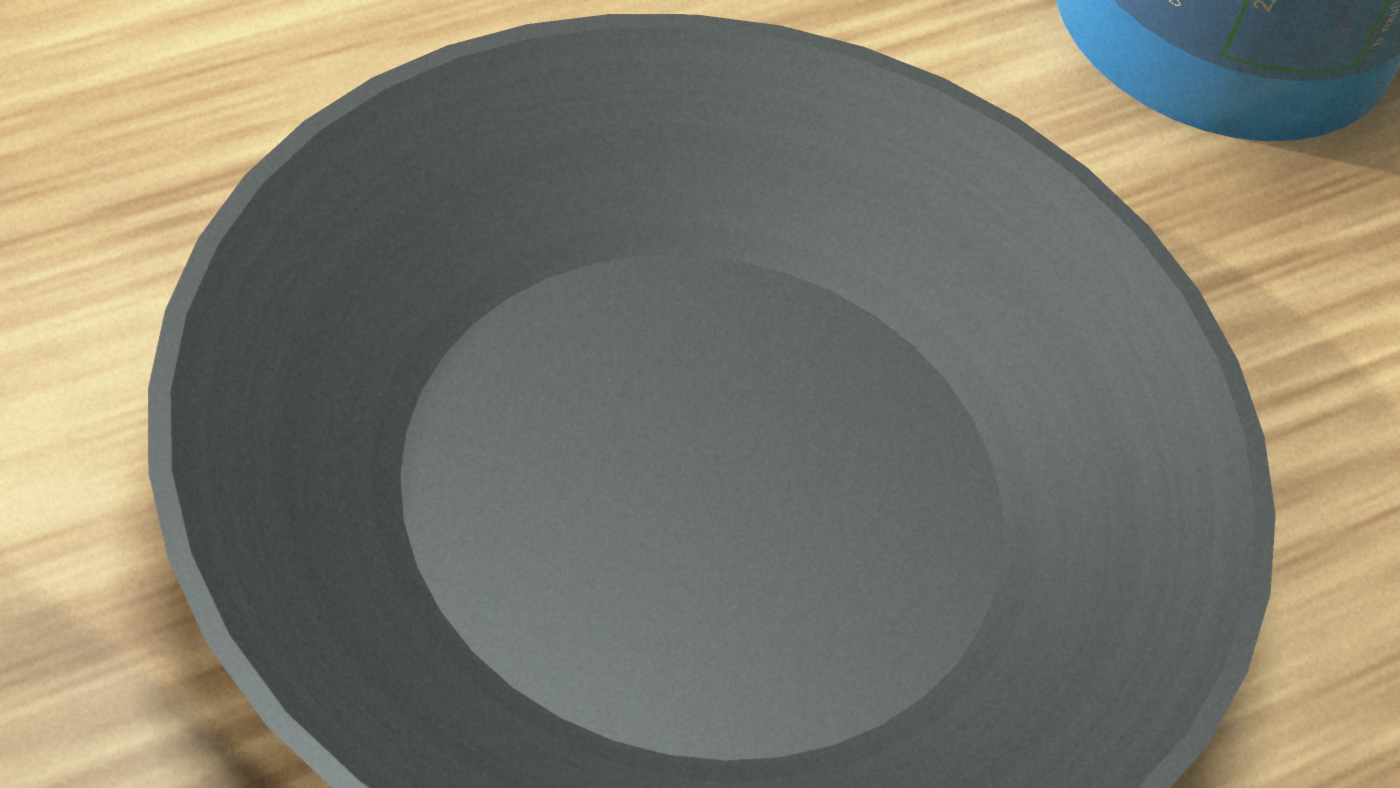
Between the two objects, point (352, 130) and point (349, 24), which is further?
point (349, 24)

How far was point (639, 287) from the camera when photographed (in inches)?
14.29

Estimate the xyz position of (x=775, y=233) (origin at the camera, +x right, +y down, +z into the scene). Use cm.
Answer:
(1.2, -2.5, 37.0)

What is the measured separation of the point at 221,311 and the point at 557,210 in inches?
2.35

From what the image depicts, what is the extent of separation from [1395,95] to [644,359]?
0.510ft

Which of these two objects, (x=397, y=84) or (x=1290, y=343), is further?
(x=1290, y=343)

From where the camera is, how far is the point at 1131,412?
34.9 cm

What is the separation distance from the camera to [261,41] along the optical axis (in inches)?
15.27

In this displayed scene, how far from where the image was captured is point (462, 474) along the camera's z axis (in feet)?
1.107

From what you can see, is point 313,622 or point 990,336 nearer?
point 313,622

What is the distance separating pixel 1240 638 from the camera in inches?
12.51

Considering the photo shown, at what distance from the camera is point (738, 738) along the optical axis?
31.8 centimetres

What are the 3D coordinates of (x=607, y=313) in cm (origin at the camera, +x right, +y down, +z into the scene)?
(-1.4, -1.2, 35.9)

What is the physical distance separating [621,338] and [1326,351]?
11.6cm

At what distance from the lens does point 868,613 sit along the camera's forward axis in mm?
333

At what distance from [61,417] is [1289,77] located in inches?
8.15

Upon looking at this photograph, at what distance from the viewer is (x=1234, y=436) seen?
340mm
